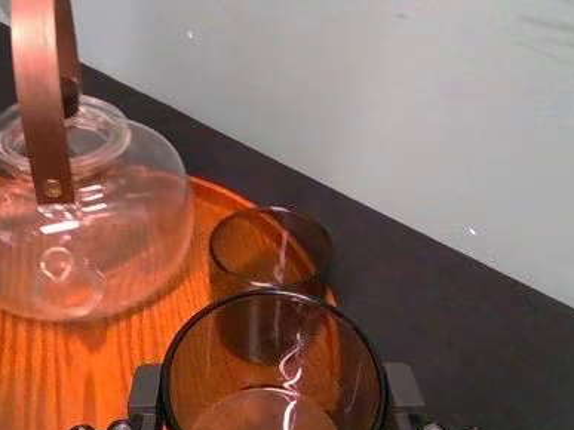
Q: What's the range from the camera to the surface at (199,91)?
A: 54.9 cm.
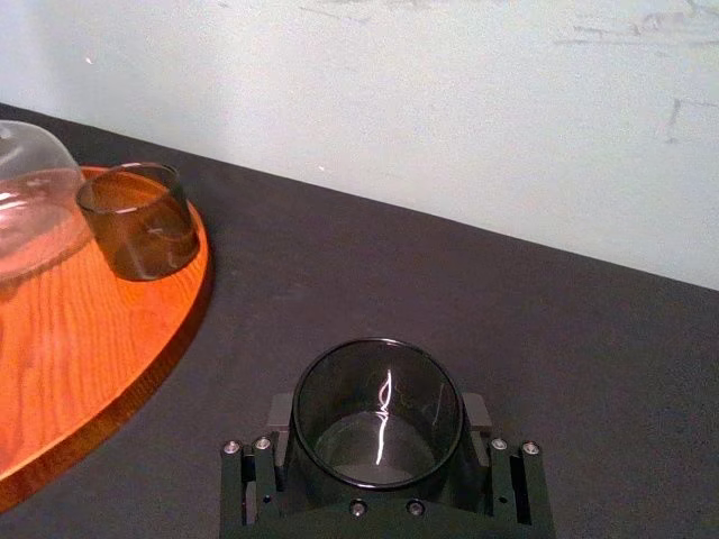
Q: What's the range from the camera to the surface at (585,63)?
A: 27.4 cm.
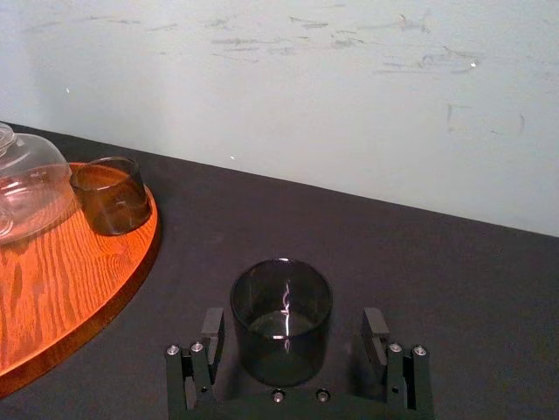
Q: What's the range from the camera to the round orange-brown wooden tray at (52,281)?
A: 30.7 cm.
